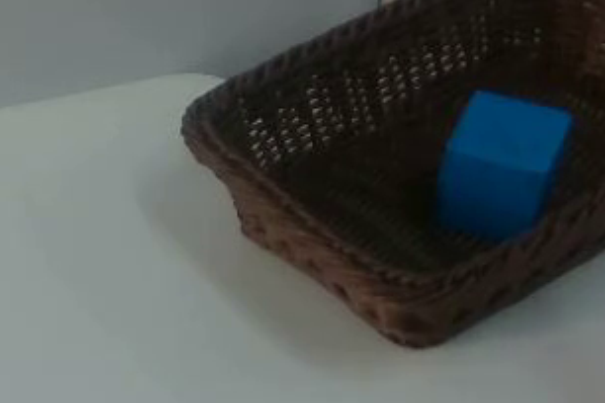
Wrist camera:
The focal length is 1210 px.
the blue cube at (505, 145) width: 5.2 cm
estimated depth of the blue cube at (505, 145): 59.2 cm
